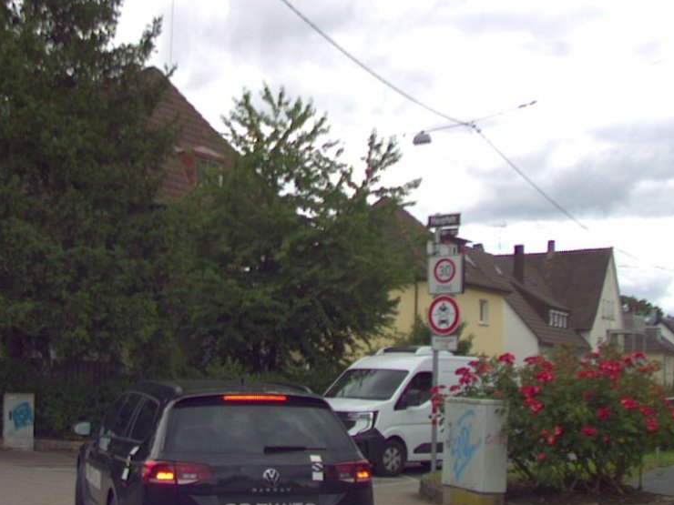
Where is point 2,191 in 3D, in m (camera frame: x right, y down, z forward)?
(-6.05, -1.15, 15.96)

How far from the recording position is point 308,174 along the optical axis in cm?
2762

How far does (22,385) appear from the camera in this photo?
17.7 m

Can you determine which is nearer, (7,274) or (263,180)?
(7,274)

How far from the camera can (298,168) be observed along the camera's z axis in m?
25.9

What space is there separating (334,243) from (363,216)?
2214 millimetres

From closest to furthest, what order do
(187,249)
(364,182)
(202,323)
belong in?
(187,249) < (202,323) < (364,182)

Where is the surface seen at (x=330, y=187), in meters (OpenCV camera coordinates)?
(-0.26, -1.80, 26.86)

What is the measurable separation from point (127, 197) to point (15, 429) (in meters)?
5.13

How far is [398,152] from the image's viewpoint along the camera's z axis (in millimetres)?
26924

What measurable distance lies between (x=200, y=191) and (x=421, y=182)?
6.02 m

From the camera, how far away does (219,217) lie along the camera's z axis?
82.1 ft

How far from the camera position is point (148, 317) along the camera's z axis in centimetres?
1791

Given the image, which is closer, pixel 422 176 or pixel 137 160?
pixel 137 160

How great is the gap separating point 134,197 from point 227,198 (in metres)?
7.33

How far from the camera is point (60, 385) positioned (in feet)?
59.3

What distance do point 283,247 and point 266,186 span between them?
2801 mm

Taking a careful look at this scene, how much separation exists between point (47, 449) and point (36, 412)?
805 millimetres

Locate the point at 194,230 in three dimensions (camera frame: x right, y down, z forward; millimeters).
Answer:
(-3243, -511, 20720)

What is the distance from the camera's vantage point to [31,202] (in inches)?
660

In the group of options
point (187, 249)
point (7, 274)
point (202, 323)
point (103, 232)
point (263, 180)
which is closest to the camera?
point (103, 232)

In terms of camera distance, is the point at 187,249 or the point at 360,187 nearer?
the point at 187,249

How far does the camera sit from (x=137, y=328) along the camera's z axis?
17.7 m
